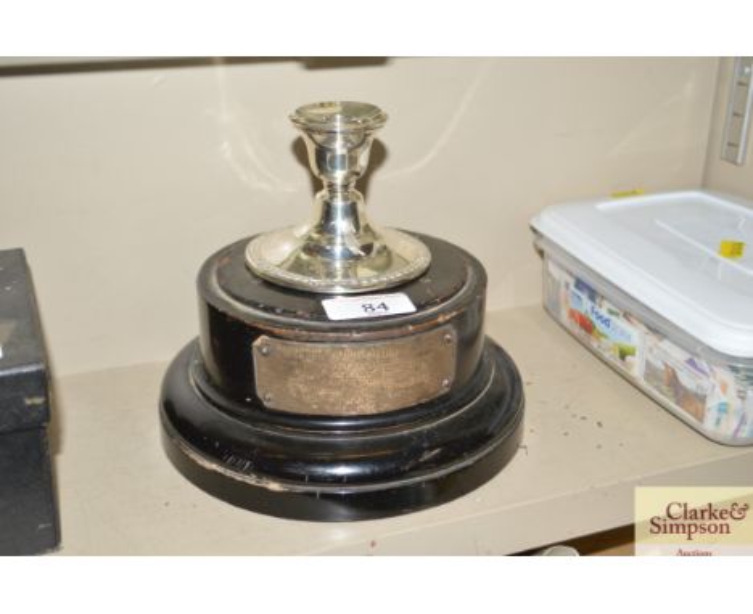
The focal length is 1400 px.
Can the hand, opened 5 centimeters, get around the silver plated candlestick?
Nope.
Which is of larger size, the number 84 label at pixel <367, 306> or the black circular base?
black circular base
What size is the round wooden plinth tier at pixel <341, 394> along its longest edge? (Unit: centimeters) Number only.
16
